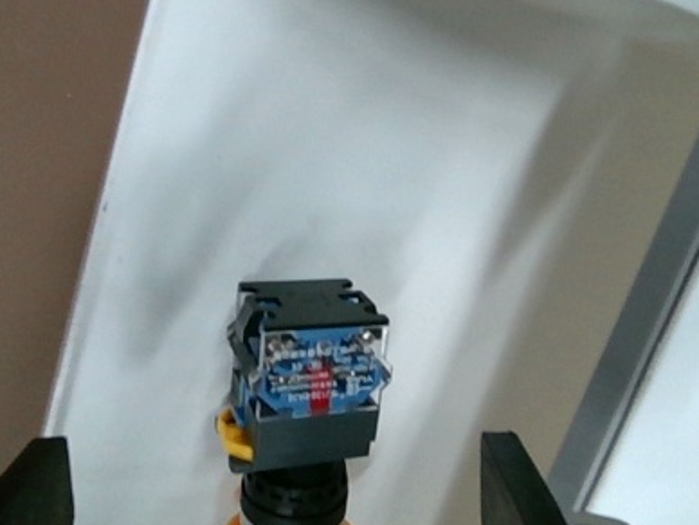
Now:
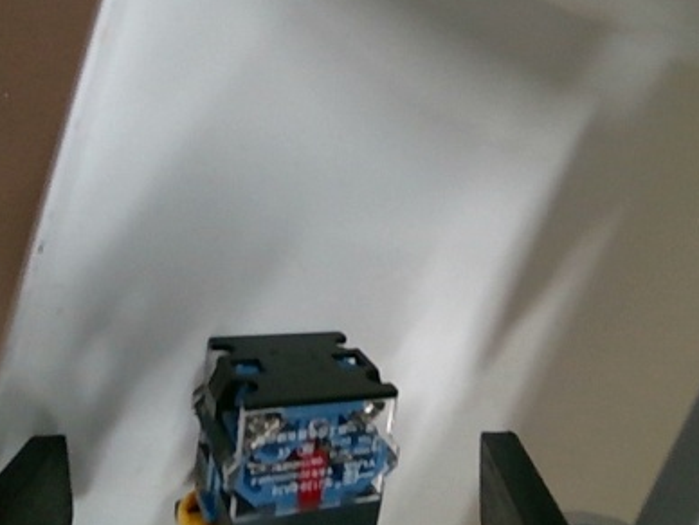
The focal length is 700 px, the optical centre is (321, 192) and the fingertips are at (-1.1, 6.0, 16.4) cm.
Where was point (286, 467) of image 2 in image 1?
[299, 379]
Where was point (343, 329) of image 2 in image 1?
[349, 276]
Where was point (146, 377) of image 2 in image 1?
[190, 314]
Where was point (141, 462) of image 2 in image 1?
[188, 384]
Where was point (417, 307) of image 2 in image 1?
[414, 258]
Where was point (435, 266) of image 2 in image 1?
[429, 222]
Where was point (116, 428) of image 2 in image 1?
[167, 356]
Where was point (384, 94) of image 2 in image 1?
[380, 81]
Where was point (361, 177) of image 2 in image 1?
[363, 149]
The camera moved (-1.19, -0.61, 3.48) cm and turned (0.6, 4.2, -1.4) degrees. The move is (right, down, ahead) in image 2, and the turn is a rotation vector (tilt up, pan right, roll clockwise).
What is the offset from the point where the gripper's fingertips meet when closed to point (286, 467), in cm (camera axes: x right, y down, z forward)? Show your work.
Match in image 1: (299, 379)
Lens distortion: small
Without the rotation = (299, 379) rotated by (-0.6, -4.2, 1.4) degrees = (243, 387)
Parallax in y = 387 - 467 = -80 px
Pixels from centre = 387 - 192 = 195 px
Depth = (focal length * move down - pixels from centre * move ahead) / parallax = (700 * (-0.61) - 195 * 3.48) / (-80) = (-427 - 678.6) / (-80) = -1105.6 / (-80) = 13.8 cm
Right of the camera = (x - centre x) * depth / focal length = (286 - 321) * 13.8 / 700 = -0.7 cm
Down from the camera = (y - centre y) * depth / focal length = (467 - 192) * 13.8 / 700 = 5.4 cm
From the fingertips = (right, down, depth) - fingertips = (-0.7, 5.4, 13.8) - (-1.1, 6.0, 16.4) = (0.4, -0.6, -2.6) cm
If I closed now, would that point be between the fingertips? yes
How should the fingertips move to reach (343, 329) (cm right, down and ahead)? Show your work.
Match in image 1: (349, 276)
Lens distortion: small
Without the rotation = (349, 276) rotated by (-0.6, -4.2, 1.4) degrees = (296, 283)
Parallax in x = 296 - 343 = -47 px
Pixels from centre = 296 - 321 = -25 px
Depth = (focal length * move right - pixels from centre * move ahead) / parallax = (700 * (-1.19) - (-25) * 3.48) / (-47) = (-833 - (-87)) / (-47) = -746 / (-47) = 15.9 cm
Right of the camera = (x - centre x) * depth / focal length = (343 - 321) * 15.9 / 700 = 0.5 cm
Down from the camera = (y - centre y) * depth / focal length = (329 - 192) * 15.9 / 700 = 3.1 cm
From the fingertips = (right, down, depth) - fingertips = (0.5, 3.1, 15.9) - (-1.1, 6.0, 16.4) = (1.6, -2.9, -0.5) cm
If I closed now, would that point be between the fingertips? no
